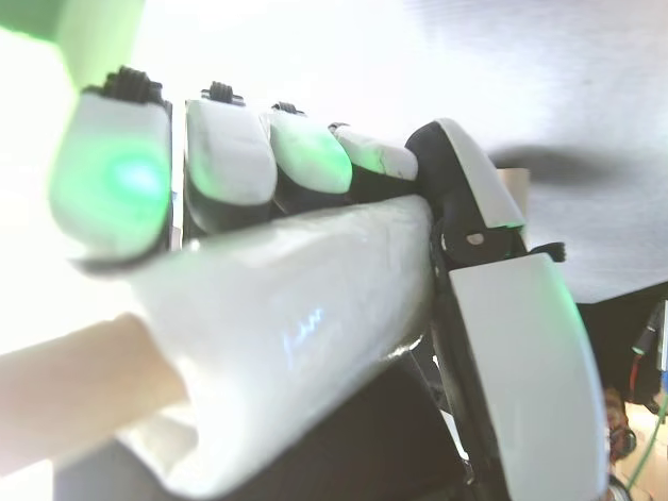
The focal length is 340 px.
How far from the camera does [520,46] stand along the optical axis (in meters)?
0.116

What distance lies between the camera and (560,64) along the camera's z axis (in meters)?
0.120

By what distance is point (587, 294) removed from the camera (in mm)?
510

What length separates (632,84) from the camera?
123mm

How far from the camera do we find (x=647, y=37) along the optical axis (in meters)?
0.105

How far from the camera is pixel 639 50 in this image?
0.109m

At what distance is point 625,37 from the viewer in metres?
0.106

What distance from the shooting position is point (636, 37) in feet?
0.346

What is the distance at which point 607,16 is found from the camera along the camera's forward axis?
0.101 metres
